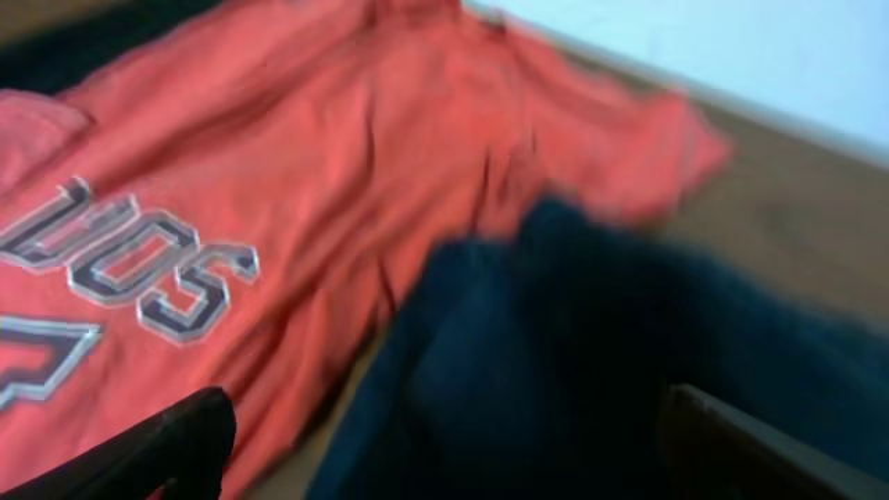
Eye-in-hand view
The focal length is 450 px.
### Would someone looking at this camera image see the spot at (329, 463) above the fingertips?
No

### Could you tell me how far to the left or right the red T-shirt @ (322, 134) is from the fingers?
Left by 71 mm

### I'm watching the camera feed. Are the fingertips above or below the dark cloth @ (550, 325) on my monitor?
Below

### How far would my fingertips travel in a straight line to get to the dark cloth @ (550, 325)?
~132 mm

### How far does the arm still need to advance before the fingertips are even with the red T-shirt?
~192 mm

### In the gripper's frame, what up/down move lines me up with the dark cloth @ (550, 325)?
Down by 56 mm

